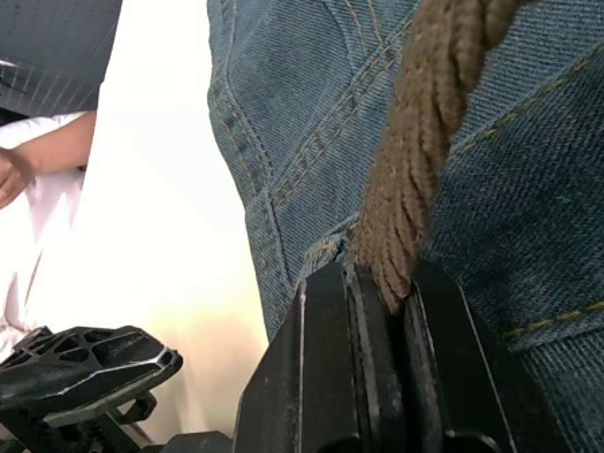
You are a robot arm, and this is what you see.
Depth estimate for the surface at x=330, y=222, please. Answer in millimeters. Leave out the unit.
149
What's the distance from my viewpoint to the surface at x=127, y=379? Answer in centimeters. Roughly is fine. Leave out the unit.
17
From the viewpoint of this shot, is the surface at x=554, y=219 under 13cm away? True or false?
true
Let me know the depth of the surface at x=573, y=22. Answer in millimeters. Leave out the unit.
94
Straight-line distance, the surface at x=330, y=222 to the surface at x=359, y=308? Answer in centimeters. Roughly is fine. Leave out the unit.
8
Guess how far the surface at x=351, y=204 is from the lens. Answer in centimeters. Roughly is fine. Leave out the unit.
14
